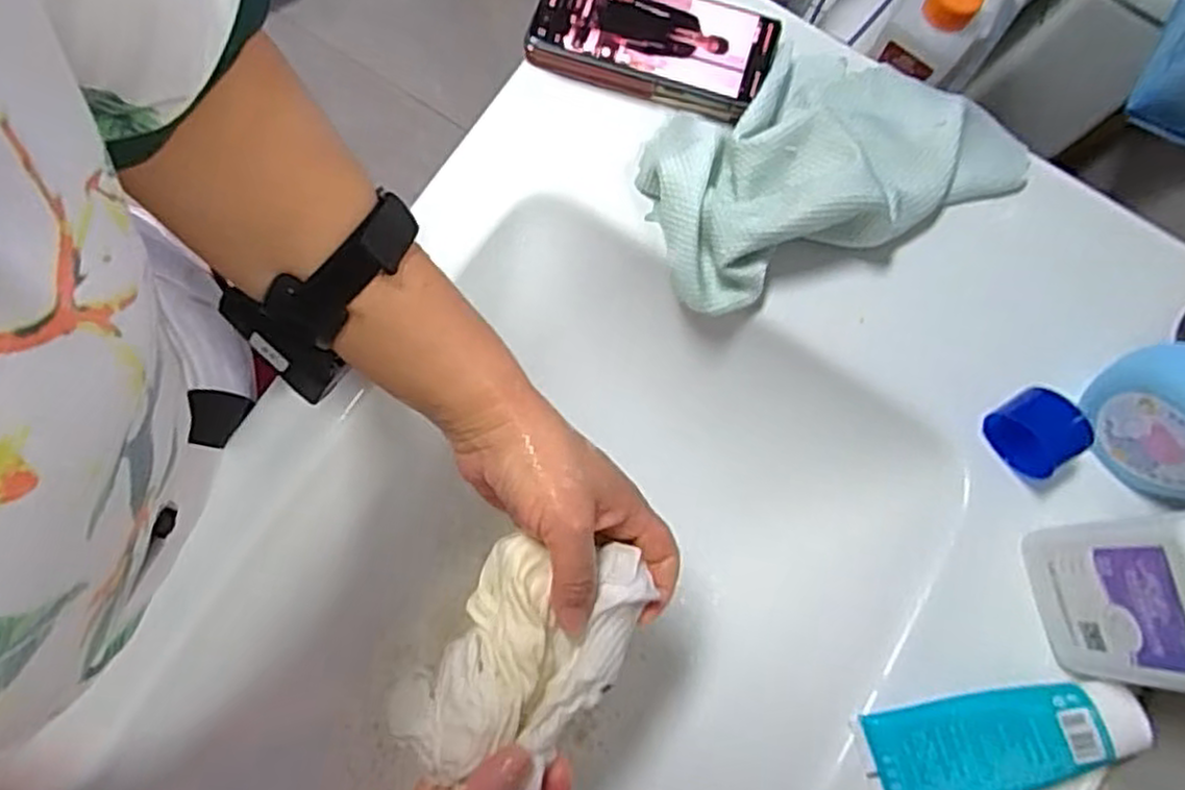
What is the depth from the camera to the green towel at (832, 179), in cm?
48.2
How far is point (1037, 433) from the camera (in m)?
0.436
